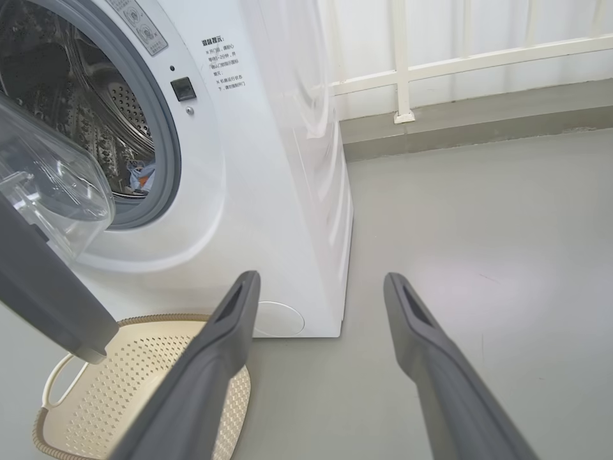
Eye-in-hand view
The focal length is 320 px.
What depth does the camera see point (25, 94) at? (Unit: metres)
0.50
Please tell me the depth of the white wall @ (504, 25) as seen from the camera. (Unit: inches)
37
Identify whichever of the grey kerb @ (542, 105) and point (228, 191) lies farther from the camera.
grey kerb @ (542, 105)
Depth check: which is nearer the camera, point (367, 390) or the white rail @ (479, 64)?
point (367, 390)
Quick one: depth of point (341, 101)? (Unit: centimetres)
116
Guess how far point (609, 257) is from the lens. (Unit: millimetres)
554
